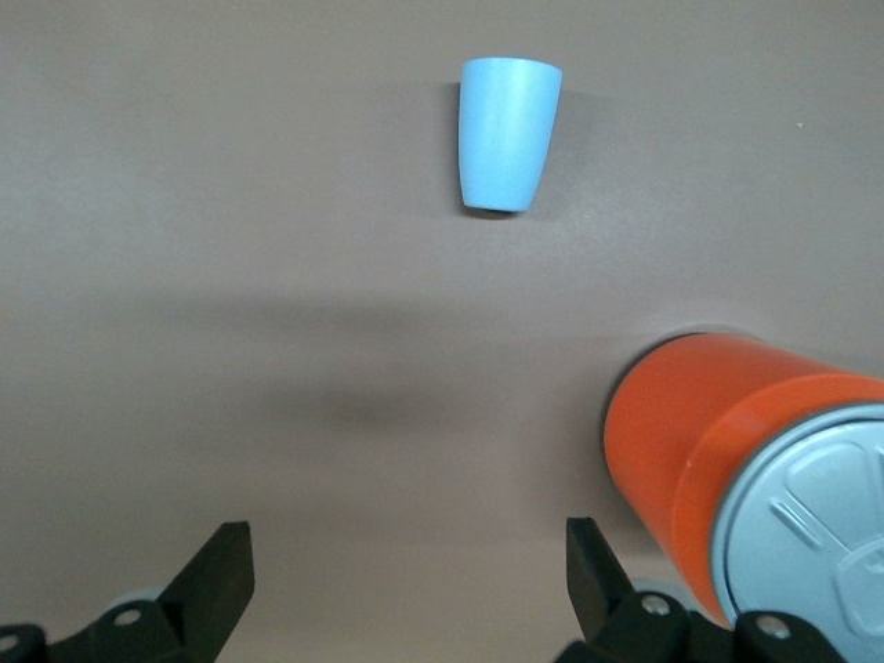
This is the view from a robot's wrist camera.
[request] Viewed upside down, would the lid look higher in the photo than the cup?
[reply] Yes.
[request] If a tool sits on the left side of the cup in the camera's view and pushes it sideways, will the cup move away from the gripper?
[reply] Yes.
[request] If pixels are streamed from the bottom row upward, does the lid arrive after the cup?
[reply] No.
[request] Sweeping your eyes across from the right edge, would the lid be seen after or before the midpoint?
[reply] Before.
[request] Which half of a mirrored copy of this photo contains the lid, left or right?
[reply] Left.
